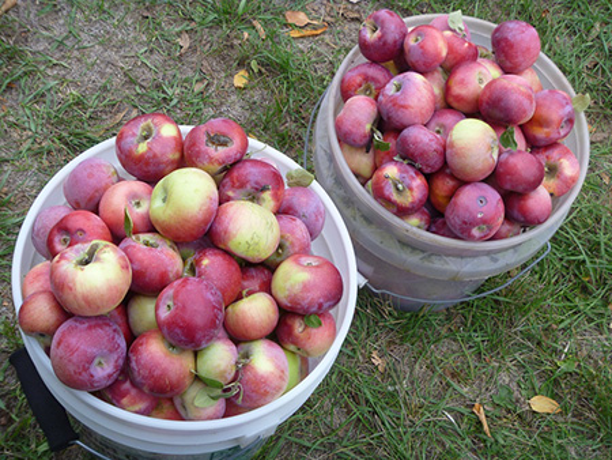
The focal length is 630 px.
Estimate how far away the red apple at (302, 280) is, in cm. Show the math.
Edges: (270, 284), (343, 284)
True size ≈ 7.2 cm
Apparent size = 343 − 270 = 73 px
Depth = focal length × true size ÷ apparent size = 630 × 7.2 ÷ 73 = 62.1 cm
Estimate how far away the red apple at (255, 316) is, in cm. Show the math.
Edges: (224, 316), (279, 316)
True size ≈ 5.3 cm
Apparent size = 279 − 224 = 55 px
Depth = focal length × true size ÷ apparent size = 630 × 5.3 ÷ 55 = 60.7 cm
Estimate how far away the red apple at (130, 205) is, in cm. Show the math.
Edges: (121, 180), (121, 240)
True size ≈ 6.0 cm
Apparent size = 240 − 180 = 60 px
Depth = focal length × true size ÷ apparent size = 630 × 6.0 ÷ 60 = 63.0 cm
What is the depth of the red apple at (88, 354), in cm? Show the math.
Edges: (49, 354), (126, 354)
True size ≈ 6.8 cm
Apparent size = 126 − 49 = 77 px
Depth = focal length × true size ÷ apparent size = 630 × 6.8 ÷ 77 = 55.6 cm
